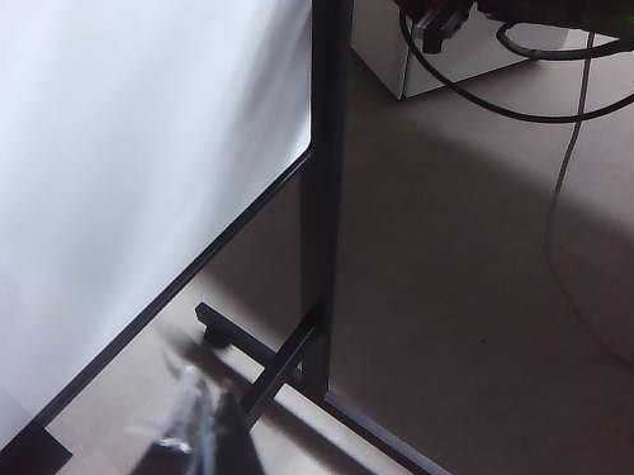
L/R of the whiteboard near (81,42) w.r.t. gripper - left
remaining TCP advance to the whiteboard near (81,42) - 0.21 m
